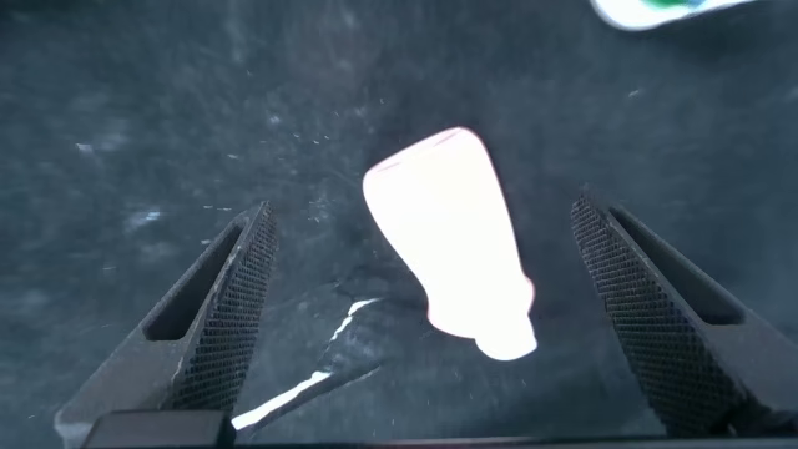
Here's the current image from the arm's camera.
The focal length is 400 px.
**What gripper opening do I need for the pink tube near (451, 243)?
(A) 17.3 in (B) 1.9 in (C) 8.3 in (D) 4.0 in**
B

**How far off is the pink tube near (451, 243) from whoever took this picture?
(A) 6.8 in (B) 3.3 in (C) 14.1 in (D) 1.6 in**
A

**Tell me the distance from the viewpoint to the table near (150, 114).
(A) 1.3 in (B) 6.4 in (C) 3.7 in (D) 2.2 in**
B

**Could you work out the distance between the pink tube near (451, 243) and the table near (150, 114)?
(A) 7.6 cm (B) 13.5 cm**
B

